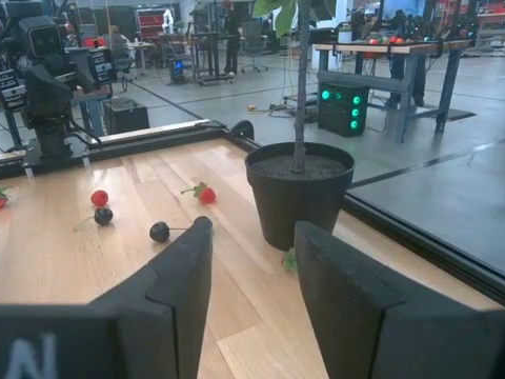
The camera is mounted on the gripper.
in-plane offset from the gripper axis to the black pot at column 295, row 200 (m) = 0.064 to the right, 0.076 down
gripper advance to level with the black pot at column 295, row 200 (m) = 0.227
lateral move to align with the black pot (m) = 0.064 to the right
